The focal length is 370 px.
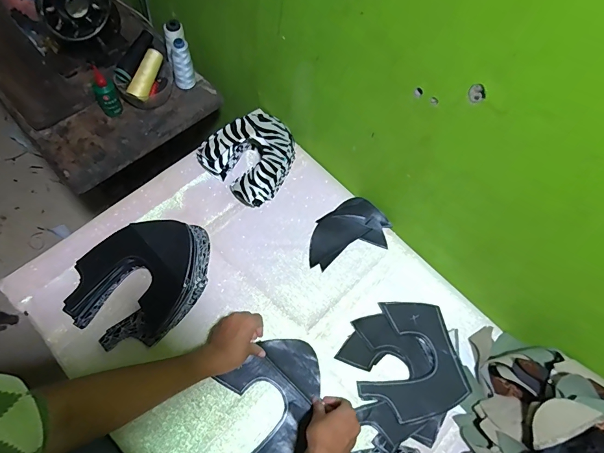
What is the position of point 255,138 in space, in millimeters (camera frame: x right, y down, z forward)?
(-94, -175, 724)

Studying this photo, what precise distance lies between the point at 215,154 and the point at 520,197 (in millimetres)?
501

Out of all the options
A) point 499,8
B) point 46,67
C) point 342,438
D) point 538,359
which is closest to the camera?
point 499,8

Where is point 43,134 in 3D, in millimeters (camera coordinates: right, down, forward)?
(-558, -200, 734)

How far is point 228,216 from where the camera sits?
72.3cm

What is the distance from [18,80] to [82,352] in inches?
25.43

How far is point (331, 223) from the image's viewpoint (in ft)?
2.43

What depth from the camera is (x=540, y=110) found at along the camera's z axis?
1.399 ft

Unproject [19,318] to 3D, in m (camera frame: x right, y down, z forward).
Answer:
(-1.062, 0.346, 1.265)

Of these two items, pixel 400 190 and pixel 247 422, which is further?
pixel 400 190

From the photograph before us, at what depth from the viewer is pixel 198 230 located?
67.1 cm

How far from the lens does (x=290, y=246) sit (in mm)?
712

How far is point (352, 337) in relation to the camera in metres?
0.65

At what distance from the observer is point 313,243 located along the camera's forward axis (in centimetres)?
71.8

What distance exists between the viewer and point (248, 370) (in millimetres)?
601

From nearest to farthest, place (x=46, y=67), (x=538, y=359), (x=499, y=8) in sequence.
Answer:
(x=499, y=8)
(x=538, y=359)
(x=46, y=67)

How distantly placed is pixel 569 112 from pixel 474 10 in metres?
0.14

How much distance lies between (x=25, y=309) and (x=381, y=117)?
2.240 ft

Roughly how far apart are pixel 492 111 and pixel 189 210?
0.52m

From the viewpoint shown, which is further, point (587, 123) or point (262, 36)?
point (262, 36)

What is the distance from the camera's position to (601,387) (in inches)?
23.04

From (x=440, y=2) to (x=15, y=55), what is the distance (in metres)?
0.93

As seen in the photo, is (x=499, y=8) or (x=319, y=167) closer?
(x=499, y=8)
